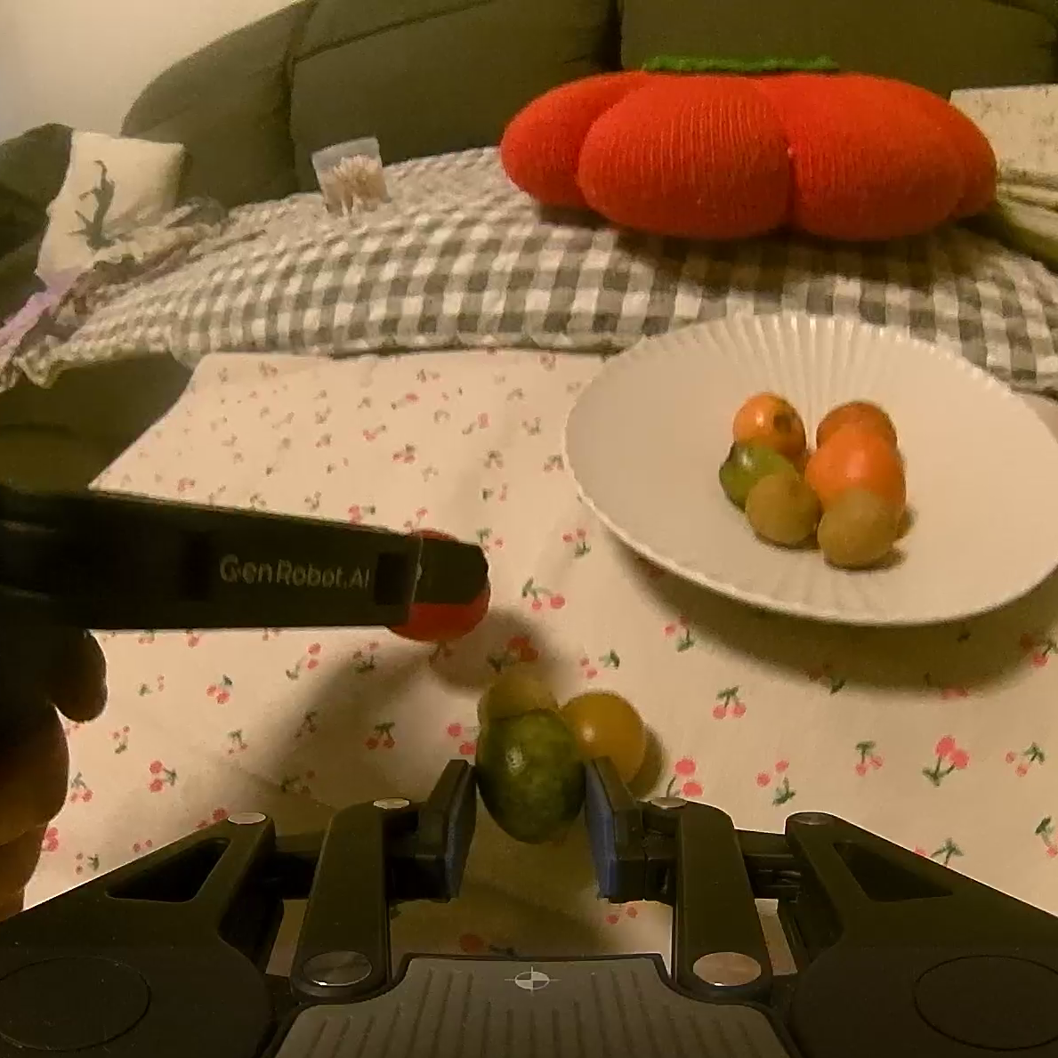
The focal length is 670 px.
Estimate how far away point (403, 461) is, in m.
0.339
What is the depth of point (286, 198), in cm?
88.0
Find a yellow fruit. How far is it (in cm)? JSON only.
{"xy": [609, 732], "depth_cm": 18.8}
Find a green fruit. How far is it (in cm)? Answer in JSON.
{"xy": [531, 775], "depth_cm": 13.1}
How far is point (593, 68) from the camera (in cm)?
66.6
